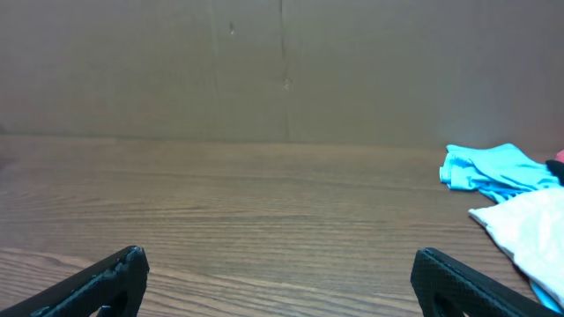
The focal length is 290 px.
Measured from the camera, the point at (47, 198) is 48.1 centimeters away.
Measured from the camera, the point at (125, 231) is 39.5 centimeters away.
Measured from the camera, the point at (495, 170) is 43.7 centimeters away.
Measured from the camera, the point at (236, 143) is 65.4 centimeters away.
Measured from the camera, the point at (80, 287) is 6.5 centimeters away.
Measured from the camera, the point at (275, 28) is 54.1 centimeters away.
